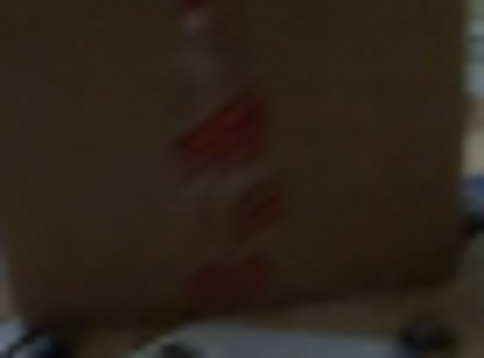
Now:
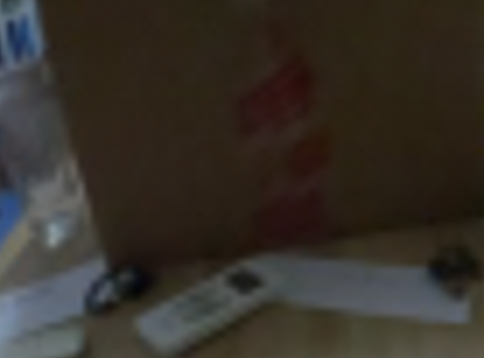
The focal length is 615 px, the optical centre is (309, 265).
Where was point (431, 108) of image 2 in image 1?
[400, 157]
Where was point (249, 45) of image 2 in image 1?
[193, 75]
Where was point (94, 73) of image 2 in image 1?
[13, 101]
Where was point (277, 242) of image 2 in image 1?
[217, 309]
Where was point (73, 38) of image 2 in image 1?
out of view
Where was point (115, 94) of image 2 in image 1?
[36, 127]
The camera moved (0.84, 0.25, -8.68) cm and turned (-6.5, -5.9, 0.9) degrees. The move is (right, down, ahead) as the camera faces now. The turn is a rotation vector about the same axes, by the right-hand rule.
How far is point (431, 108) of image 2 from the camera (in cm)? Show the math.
Same point in image 1: (400, 157)
Lens distortion: too large to triangulate
Depth by eye ≈ 57.0 cm
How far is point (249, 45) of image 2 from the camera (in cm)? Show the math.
Same point in image 1: (193, 75)
Lens distortion: too large to triangulate
Depth by eye ≈ 51.6 cm
